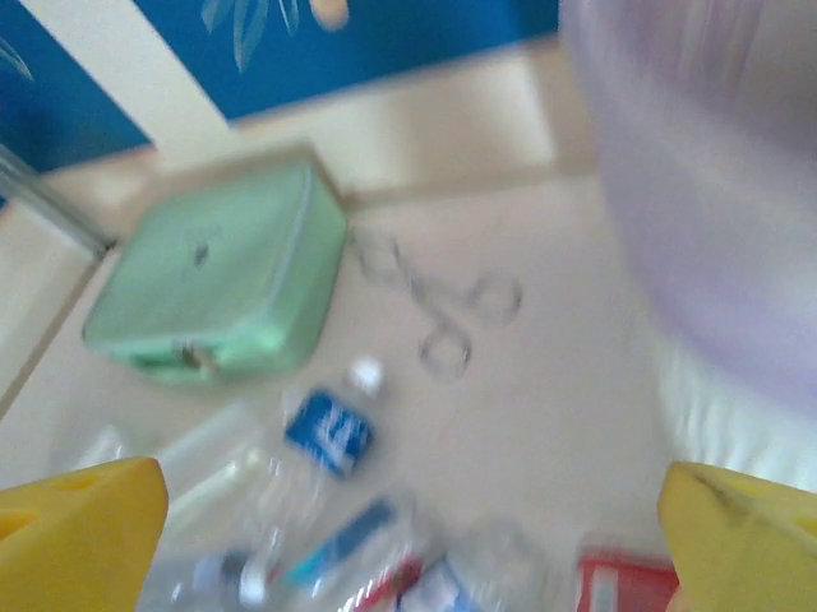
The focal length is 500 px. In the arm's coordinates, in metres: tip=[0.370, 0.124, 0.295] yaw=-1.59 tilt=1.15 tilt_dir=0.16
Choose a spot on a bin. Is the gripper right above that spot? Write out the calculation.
Bin: pixel (715, 191)
Going straight down, the gripper lands: below the image
Offset right in the image ≈ 0.065 m
Offset up in the image ≈ 0.043 m
Image right, in the arm's axes = (cos(yaw), sin(yaw)) = (cos(-1.59), sin(-1.59)) = (-0.019, -1.000)
Image up, in the arm's axes = (-sin(yaw), cos(yaw)) = (1.000, -0.019)
Move = offset right × image right + offset up × image up = 0.065 × (-0.019, -1.000) + 0.043 × (1.000, -0.019) = (0.042, -0.066) m
New position = tip + move = (0.370, 0.124) + (0.042, -0.066) = (0.412, 0.058) m
Distance to move = √(0.042² + (-0.066)²) = 0.078 m
Lined up (within 0.02 m)? 0.078 ≥ 0.02, so no
